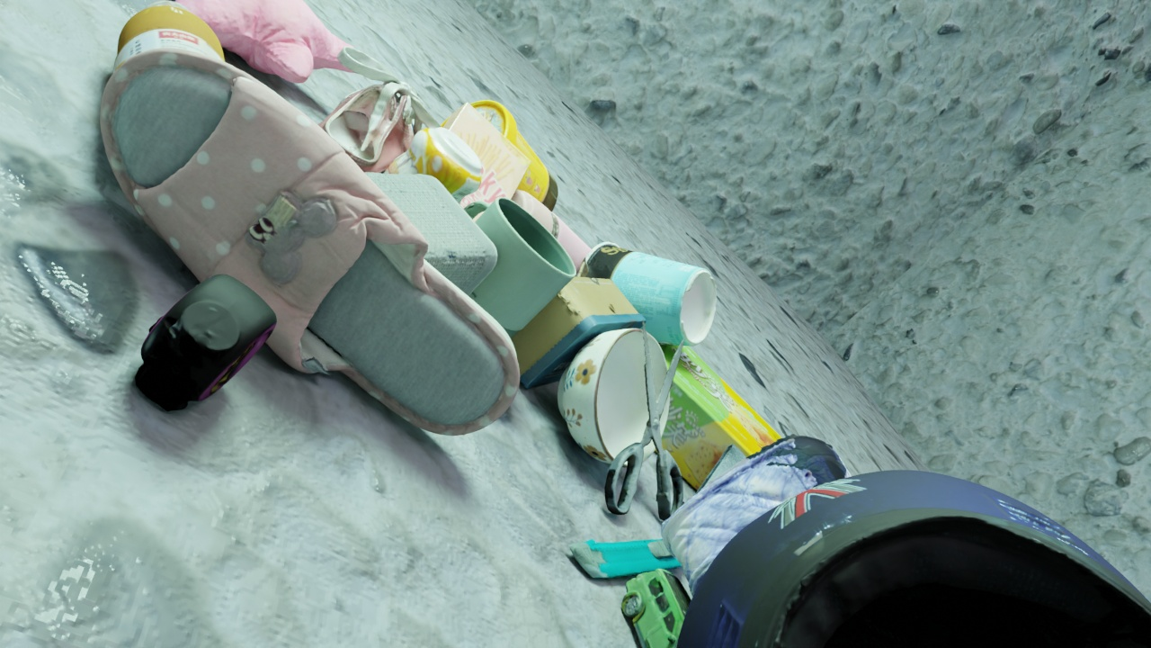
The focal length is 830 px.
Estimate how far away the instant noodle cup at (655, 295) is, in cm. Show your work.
Edge pixels: (578, 274), (715, 312)
Physical span across the view ≈ 14.7 cm
Apparent span = √((715 − 578)² + (312 − 274)²) = 142 px
Distance = focal length × physical span ÷ apparent span = 830 × 14.7 ÷ 142 = 85.9 cm
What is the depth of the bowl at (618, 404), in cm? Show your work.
Edge pixels: (610, 330), (610, 463)
Physical span across the view ≈ 11.0 cm
Apparent span = 463 − 330 = 133 px
Distance = focal length × physical span ÷ apparent span = 830 × 11.0 ÷ 133 = 68.6 cm
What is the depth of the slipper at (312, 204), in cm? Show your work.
Edge pixels: (119, 63), (481, 428)
Physical span across the view ≈ 28.1 cm
Apparent span = √((481 − 119)² + (428 − 63)²) = 514 px
Distance = focal length × physical span ÷ apparent span = 830 × 28.1 ÷ 514 = 45.4 cm
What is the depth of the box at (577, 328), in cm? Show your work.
Edge pixels: (520, 383), (636, 310)
Physical span across the view ≈ 12.3 cm
Apparent span = √((636 − 520)² + (383 − 310)²) = 137 px
Distance = focal length × physical span ÷ apparent span = 830 × 12.3 ÷ 137 = 74.5 cm
